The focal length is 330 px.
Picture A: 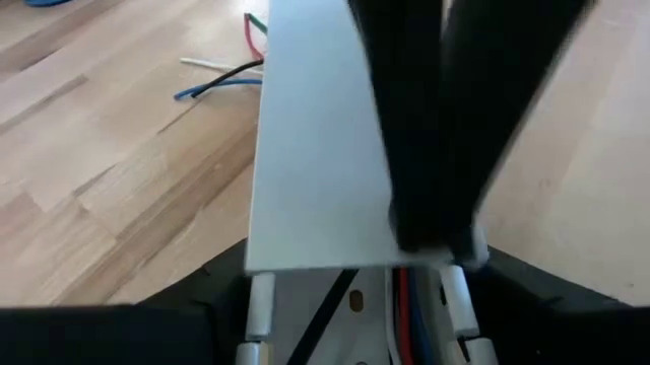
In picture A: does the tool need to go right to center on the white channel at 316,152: no
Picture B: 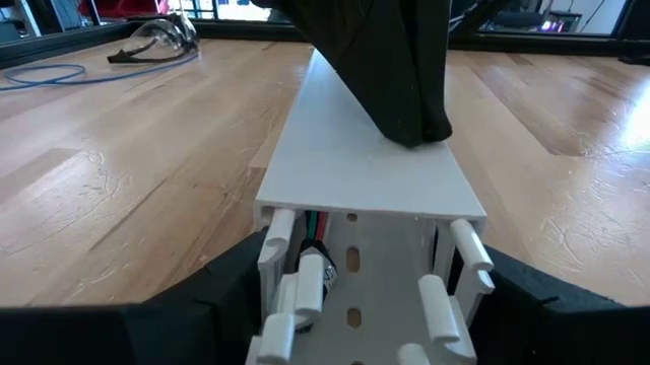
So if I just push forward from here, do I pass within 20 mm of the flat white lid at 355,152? no
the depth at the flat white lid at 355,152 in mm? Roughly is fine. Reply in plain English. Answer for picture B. I'd estimate 100 mm.
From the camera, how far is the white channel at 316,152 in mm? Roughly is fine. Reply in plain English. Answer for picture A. Approximately 87 mm.
